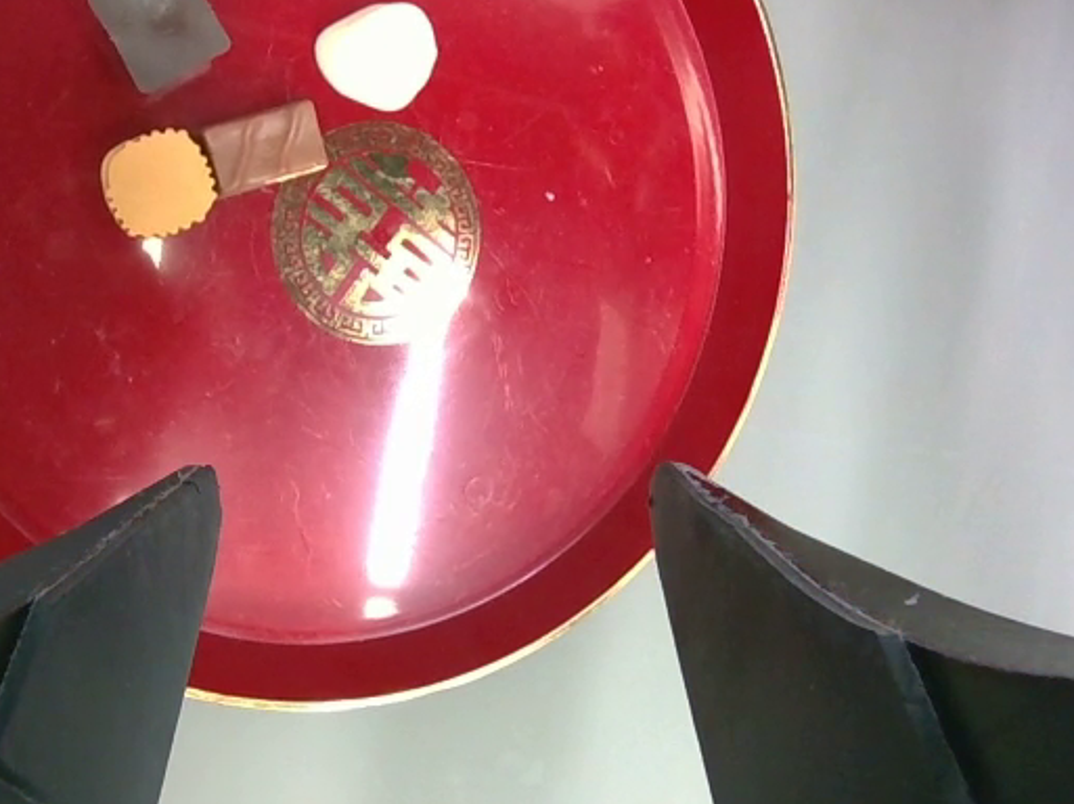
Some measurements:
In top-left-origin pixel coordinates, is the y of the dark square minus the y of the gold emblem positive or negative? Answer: Negative
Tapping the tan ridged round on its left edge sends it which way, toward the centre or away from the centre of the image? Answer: Toward the centre
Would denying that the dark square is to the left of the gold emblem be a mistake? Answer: Yes
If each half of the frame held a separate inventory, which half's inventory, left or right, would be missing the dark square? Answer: Right
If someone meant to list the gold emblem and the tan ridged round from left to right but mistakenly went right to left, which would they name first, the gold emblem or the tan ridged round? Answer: The gold emblem
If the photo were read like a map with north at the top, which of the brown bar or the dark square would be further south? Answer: The brown bar
